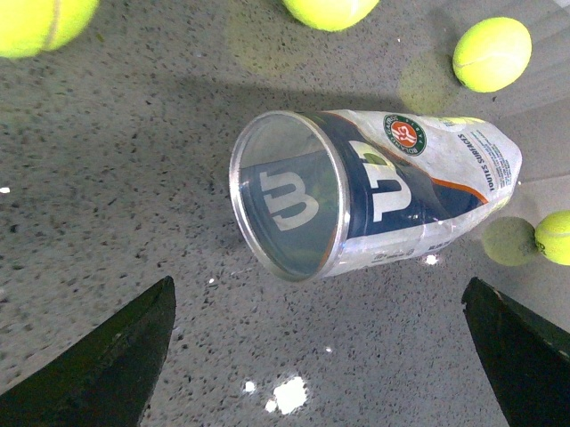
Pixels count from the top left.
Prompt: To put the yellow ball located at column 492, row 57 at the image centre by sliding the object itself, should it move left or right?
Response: Left.

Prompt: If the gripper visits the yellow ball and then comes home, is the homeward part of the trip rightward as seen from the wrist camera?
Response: No.

